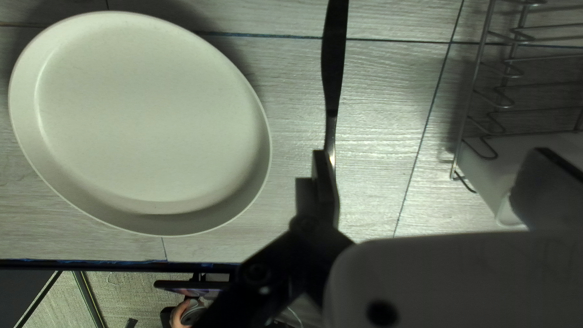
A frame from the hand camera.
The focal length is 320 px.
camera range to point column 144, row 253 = 0.45 m
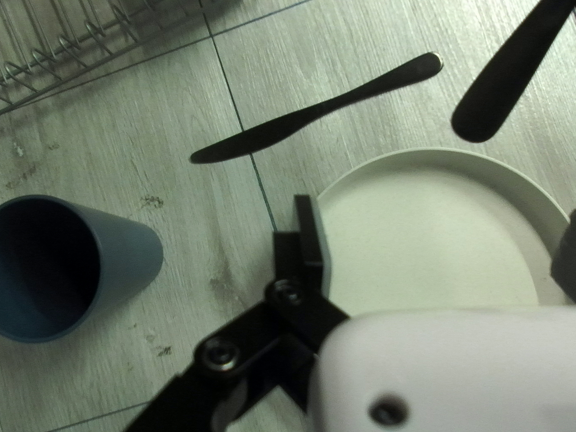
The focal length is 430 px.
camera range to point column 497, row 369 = 0.07 m
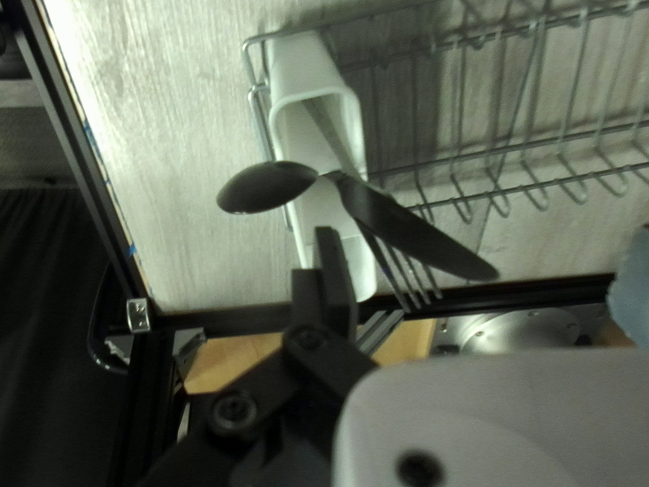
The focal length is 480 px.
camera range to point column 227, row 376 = 0.56 m
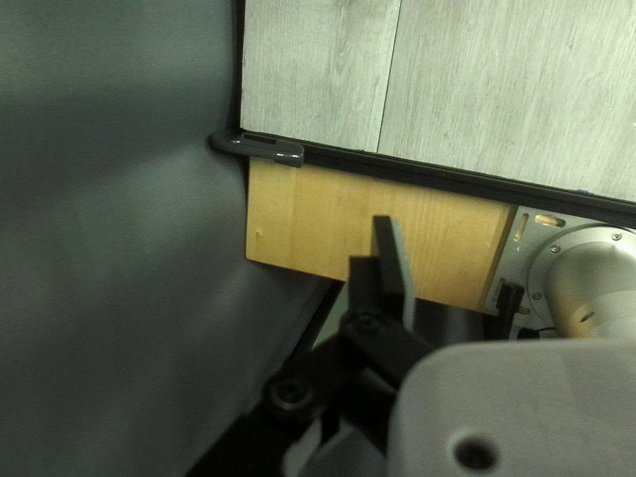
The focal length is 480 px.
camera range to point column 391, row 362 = 0.10 m
